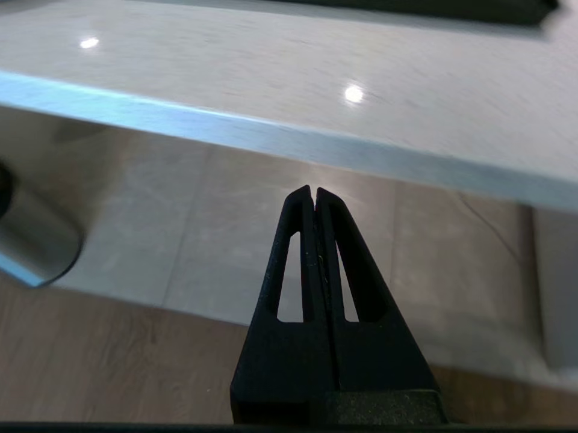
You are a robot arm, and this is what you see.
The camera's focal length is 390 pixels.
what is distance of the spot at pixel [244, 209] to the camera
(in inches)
Roughly 46.6 inches.

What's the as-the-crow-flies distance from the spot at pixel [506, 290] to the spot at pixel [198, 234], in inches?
Close to 35.2 inches.

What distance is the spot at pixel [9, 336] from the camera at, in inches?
38.6 inches.

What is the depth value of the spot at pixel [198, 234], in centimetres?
Around 114.0 centimetres.

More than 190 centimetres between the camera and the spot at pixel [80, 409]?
Nope.

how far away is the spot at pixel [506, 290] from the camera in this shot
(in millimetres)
About 1111 millimetres.

